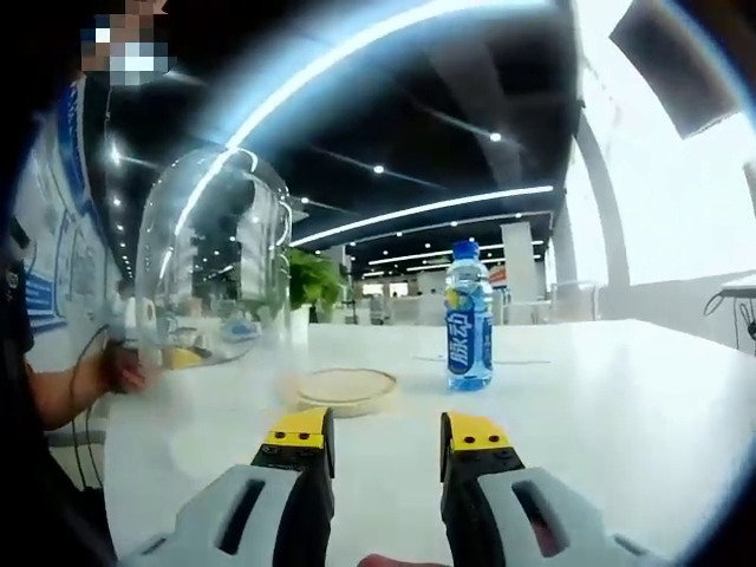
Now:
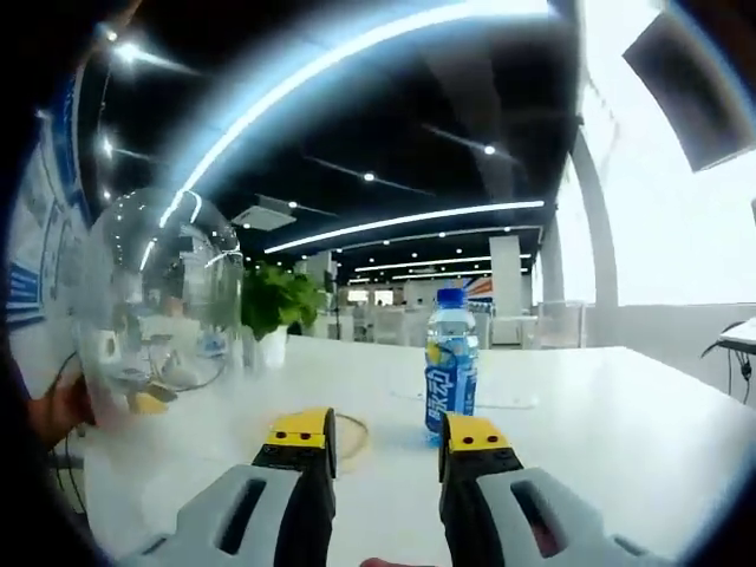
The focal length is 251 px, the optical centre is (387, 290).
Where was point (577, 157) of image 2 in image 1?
[581, 140]
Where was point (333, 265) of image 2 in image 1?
[347, 258]
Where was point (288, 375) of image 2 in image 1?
[313, 350]
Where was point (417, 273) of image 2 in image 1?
[431, 264]
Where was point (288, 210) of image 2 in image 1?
[301, 206]
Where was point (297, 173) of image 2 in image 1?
[306, 170]
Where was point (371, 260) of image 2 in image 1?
[385, 252]
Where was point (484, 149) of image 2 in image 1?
[490, 136]
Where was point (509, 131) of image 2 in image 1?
[513, 119]
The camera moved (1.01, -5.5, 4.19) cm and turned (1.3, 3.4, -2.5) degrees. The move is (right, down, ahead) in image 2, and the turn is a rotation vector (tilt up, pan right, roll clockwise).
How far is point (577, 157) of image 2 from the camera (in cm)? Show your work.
Same point in image 1: (581, 140)
Lens distortion: too large to triangulate
Depth by eye ≈ 199.3 cm
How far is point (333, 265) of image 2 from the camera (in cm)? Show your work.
Same point in image 1: (347, 258)
Lens distortion: small
Corrected for the turn = (347, 258) rotated by (-1.3, -3.4, 2.5) degrees = (333, 261)
Disparity in y = 261 - 265 = -4 px, too small to triangulate
Depth by eye ≈ 520.4 cm
